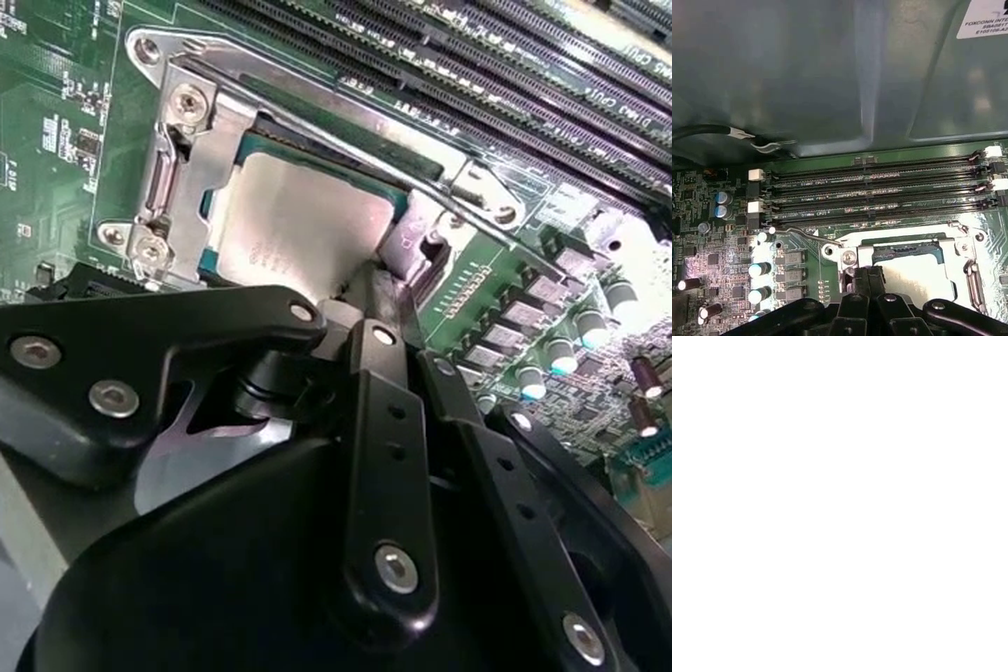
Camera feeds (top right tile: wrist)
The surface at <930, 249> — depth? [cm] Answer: Roughly 16.8 cm from the viewpoint.
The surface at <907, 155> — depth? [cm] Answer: Roughly 18.9 cm from the viewpoint.
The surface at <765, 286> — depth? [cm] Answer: Roughly 17.7 cm from the viewpoint.
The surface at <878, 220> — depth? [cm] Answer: Roughly 18.0 cm from the viewpoint.
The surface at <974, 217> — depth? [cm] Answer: Roughly 17.5 cm from the viewpoint.
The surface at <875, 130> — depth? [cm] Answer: Roughly 16.8 cm from the viewpoint.
